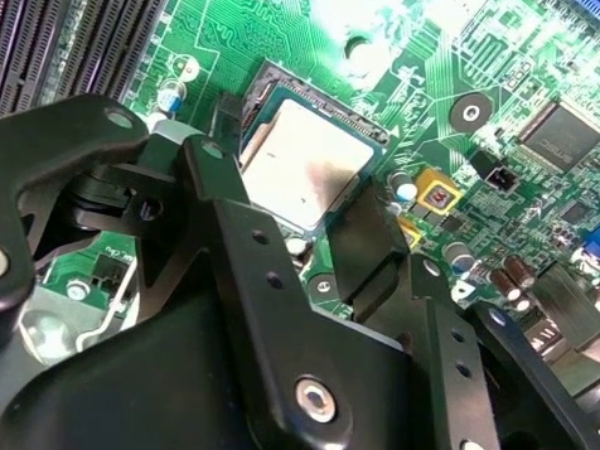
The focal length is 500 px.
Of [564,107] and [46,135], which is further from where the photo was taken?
[564,107]

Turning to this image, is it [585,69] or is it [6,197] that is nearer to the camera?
[6,197]

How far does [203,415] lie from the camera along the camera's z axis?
0.207 feet

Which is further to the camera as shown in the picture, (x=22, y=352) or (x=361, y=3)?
(x=361, y=3)

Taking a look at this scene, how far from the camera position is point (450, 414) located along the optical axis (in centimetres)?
8.0

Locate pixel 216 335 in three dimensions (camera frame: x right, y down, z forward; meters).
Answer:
(-0.013, 0.017, 0.075)

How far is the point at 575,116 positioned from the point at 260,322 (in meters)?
0.125

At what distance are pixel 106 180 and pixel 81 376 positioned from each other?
0.054 metres

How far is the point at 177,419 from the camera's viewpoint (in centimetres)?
6.1

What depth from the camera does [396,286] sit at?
0.123 metres

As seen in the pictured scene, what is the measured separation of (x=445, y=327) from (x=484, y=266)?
3.47 inches

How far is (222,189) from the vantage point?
0.102 meters

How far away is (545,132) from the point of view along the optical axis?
15.5 cm

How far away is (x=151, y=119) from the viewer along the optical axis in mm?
138

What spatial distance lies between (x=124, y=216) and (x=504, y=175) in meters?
0.109

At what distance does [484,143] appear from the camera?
0.510 feet

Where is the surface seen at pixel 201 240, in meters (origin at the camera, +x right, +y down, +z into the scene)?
(-0.018, 0.003, 0.092)

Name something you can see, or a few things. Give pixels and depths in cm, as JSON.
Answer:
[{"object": "cpu", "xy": [306, 165], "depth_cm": 14.7}]
